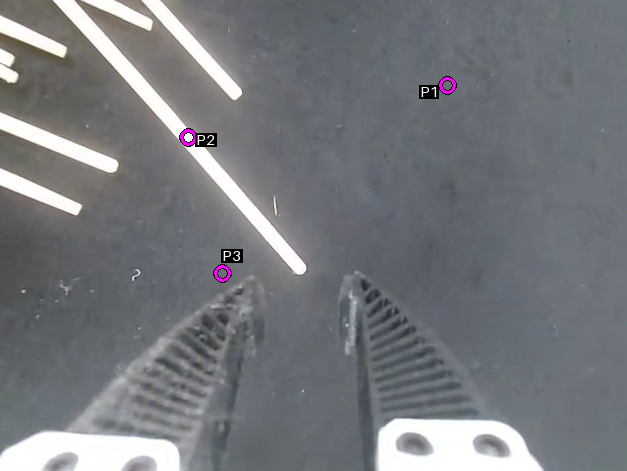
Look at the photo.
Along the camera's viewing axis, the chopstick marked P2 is 7.8 in out.
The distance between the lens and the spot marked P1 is 9.1 in.
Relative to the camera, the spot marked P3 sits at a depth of 8.0 in.
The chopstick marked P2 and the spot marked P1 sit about 5.0 in from each other.
